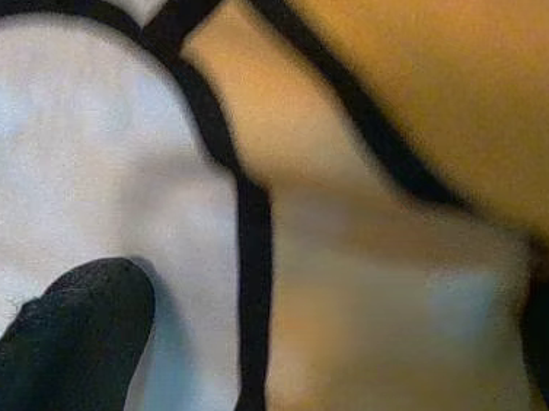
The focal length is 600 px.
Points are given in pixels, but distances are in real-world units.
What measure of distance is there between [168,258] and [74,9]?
1.75 inches

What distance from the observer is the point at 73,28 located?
103mm

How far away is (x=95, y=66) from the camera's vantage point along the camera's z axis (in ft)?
0.34

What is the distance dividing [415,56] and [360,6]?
10 mm

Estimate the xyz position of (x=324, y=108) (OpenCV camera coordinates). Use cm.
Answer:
(0.7, -1.3, 7.9)

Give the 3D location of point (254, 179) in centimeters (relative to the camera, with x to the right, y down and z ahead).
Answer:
(-0.3, -0.4, 8.9)

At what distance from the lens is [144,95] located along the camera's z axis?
0.10m

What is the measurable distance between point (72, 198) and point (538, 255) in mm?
81

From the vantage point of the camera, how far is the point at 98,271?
0.10m

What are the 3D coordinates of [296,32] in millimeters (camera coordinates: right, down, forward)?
(3, -23, 83)

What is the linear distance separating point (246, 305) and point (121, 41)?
4.7 cm

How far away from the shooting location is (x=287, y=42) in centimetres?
8.2

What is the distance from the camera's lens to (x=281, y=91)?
8.2 centimetres

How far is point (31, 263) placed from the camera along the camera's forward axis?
0.380ft

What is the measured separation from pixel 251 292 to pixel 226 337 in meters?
0.01

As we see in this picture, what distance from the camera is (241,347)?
9.8 centimetres

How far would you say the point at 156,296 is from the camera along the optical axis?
0.348ft

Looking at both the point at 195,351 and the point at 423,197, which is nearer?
the point at 423,197

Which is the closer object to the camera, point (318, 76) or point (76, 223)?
point (318, 76)

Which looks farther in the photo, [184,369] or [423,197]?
[184,369]
